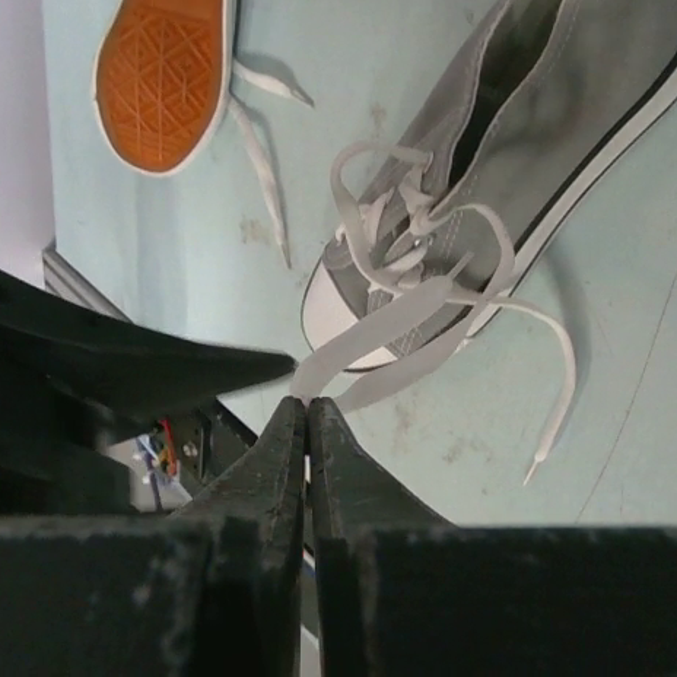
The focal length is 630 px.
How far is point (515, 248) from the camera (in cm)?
26.7
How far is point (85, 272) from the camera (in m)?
0.73
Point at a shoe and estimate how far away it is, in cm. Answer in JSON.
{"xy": [585, 50], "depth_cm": 21.4}
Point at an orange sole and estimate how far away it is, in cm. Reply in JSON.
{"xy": [161, 56], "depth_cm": 40.6}
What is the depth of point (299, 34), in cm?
37.2
